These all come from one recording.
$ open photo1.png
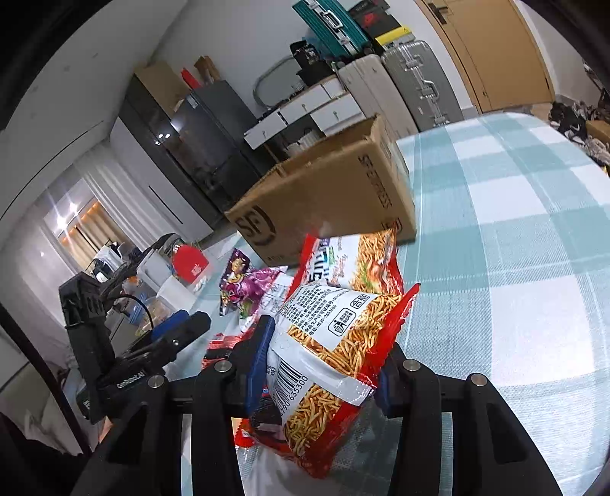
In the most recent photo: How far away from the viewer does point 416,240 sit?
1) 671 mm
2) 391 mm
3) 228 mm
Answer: 3
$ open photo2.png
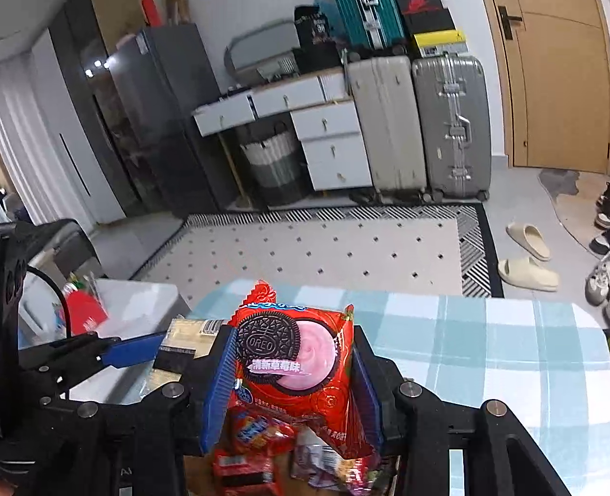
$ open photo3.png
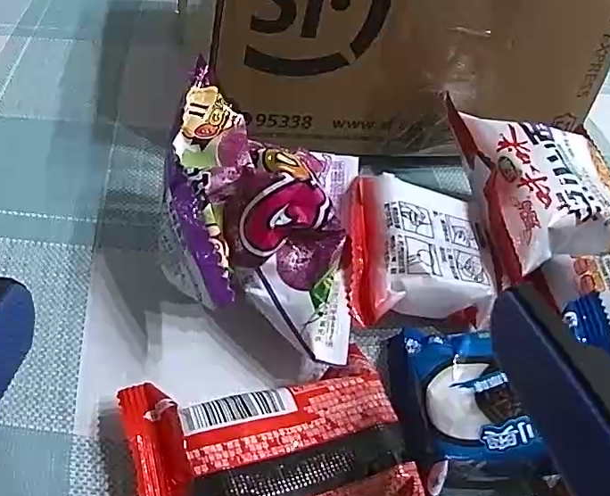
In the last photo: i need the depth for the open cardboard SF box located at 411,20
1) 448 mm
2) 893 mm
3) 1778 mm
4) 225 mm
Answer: 4
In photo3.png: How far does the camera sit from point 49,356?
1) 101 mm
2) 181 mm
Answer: 2
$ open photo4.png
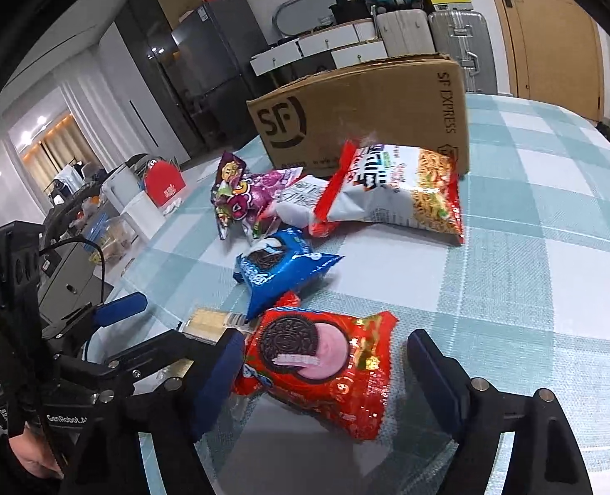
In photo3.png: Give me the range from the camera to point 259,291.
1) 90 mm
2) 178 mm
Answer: 2
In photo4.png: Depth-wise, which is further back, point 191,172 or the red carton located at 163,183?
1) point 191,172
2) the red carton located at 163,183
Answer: 1
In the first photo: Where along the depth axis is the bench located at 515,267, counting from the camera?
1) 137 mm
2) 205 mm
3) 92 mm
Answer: 1
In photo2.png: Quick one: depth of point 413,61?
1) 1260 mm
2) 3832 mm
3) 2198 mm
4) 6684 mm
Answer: 1
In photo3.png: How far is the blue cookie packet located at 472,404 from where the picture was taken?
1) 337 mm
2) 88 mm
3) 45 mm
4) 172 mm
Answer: 4
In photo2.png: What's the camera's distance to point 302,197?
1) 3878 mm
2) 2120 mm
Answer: 2
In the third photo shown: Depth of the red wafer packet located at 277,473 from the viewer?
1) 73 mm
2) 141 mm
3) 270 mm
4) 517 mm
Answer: 2
